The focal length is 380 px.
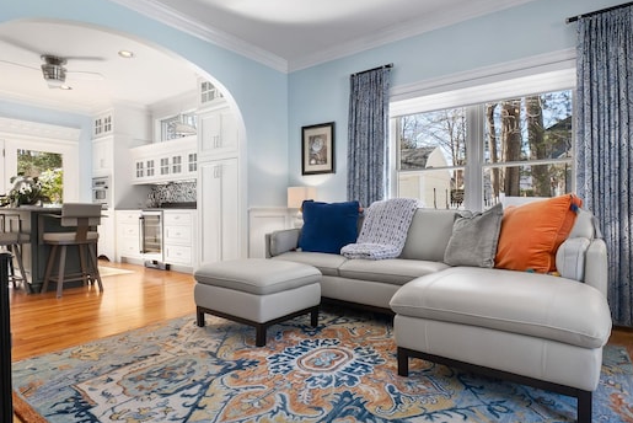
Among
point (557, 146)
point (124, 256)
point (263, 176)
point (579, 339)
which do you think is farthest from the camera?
point (124, 256)

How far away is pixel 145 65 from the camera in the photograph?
484cm

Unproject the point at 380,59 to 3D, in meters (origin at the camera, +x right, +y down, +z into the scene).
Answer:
(0.66, -1.56, 3.93)

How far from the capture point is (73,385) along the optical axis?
191cm

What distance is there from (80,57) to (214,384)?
14.3 feet

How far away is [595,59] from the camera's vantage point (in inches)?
106

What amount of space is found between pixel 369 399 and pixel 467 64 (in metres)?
2.96

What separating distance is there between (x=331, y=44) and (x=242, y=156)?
1.56 meters

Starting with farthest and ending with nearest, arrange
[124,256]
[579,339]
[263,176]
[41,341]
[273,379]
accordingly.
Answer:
[124,256] → [263,176] → [41,341] → [273,379] → [579,339]

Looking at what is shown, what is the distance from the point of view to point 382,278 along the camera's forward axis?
269cm

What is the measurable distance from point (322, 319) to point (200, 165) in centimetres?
280

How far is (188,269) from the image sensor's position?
5373mm

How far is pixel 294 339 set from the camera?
97.1 inches

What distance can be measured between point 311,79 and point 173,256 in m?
3.08

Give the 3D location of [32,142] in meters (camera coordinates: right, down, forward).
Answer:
(-4.47, -1.09, 6.28)

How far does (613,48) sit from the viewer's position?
2.62 metres

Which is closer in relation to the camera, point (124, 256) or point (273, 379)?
point (273, 379)

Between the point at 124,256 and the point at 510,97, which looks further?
the point at 124,256

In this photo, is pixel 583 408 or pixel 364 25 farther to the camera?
pixel 364 25

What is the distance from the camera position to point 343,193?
4180 millimetres

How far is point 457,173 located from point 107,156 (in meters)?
5.66

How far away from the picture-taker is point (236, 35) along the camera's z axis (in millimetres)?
4011

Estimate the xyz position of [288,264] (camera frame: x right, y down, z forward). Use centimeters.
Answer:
(-19, 37, 264)
